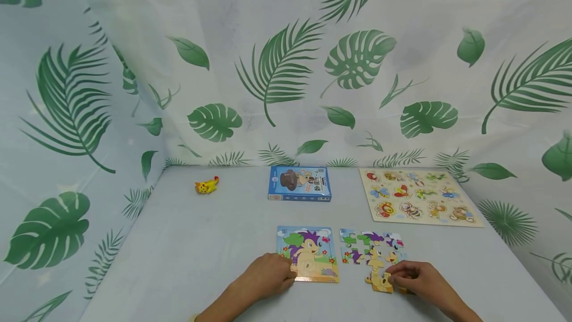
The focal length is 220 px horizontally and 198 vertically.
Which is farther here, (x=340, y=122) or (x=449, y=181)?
(x=449, y=181)

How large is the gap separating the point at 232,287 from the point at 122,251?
0.353 m

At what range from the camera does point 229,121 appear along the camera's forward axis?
618 mm

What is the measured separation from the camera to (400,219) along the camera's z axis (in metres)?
0.613

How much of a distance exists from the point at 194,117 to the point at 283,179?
13.05 inches

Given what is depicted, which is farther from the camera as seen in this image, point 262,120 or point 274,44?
point 262,120

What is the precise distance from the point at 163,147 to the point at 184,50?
376 mm

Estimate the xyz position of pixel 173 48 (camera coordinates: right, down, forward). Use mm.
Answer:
(-219, -263, 455)

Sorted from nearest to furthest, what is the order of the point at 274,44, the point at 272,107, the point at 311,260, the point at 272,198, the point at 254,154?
the point at 274,44, the point at 311,260, the point at 272,107, the point at 272,198, the point at 254,154

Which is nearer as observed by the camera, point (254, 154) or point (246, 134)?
point (246, 134)

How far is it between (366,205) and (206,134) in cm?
53.2

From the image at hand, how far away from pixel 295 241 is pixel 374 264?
200 mm

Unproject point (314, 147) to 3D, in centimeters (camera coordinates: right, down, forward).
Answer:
(12.3, -4.9, 70.6)

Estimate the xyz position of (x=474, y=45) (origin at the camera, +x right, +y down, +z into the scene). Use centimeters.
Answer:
(40.3, -26.1, 44.0)

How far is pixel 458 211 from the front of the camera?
0.626 m

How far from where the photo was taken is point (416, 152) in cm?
71.2

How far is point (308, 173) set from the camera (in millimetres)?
705

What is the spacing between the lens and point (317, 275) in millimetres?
509

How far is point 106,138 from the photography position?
1.575ft

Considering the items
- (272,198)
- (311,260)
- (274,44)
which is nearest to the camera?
(274,44)

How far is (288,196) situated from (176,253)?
13.27 inches

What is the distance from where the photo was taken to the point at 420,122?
607mm

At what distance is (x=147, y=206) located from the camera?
65.0 centimetres
